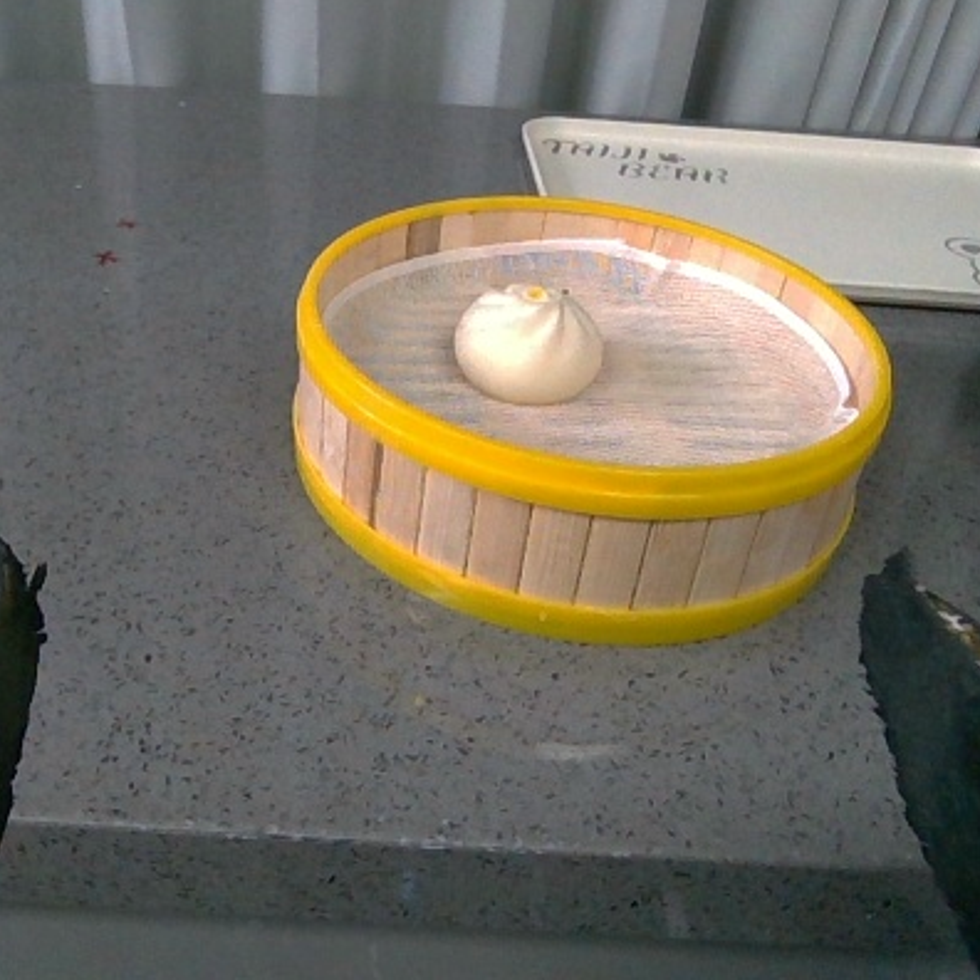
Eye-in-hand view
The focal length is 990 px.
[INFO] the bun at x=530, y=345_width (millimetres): 57
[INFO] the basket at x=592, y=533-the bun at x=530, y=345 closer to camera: basket
